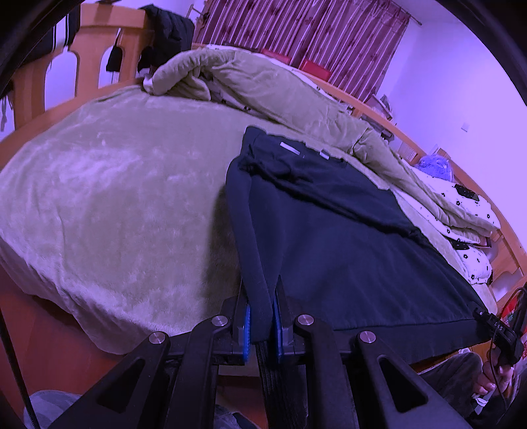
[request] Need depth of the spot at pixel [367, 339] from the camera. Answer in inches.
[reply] 2.6 inches
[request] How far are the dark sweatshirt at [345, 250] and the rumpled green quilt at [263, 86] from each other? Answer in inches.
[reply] 27.4 inches
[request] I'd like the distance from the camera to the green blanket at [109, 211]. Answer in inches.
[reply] 8.0 inches
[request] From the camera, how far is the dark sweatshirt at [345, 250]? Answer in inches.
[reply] 11.2 inches
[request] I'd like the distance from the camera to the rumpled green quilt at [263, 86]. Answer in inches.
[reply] 25.4 inches
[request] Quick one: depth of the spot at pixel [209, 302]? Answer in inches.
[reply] 7.5 inches
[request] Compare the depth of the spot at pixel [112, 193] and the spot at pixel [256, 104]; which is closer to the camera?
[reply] The spot at pixel [112, 193]
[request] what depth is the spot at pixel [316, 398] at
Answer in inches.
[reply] 1.7 inches
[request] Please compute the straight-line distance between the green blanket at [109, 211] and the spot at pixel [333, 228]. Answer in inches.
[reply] 12.9 inches
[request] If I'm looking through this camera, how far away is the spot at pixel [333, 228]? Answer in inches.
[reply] 12.3 inches
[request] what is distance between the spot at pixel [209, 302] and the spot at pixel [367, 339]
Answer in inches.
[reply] 6.3 inches
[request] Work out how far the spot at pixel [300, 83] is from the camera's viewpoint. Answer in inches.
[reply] 29.2 inches
